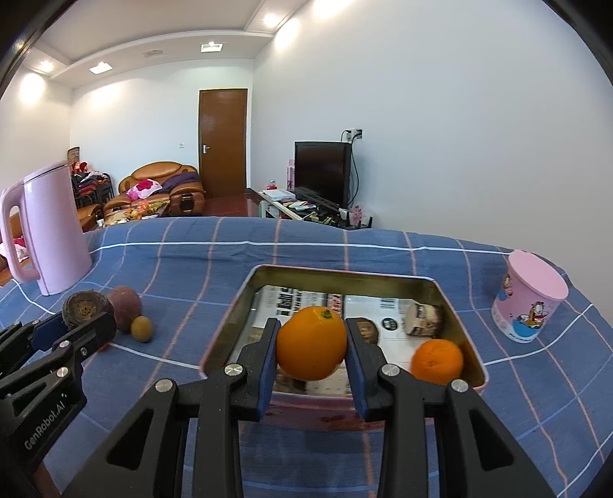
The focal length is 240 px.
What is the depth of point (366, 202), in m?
1.522
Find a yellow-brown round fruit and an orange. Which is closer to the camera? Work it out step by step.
Yellow-brown round fruit: at (141, 329), depth ≈ 18.8 cm
Orange: at (311, 341), depth ≈ 9.3 cm
Compare the depths: 9.3 < 18.8
Closer: orange
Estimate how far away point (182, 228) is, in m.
0.321
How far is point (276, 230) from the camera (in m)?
0.315
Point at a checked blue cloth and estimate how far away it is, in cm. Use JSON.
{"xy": [211, 249], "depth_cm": 30.1}
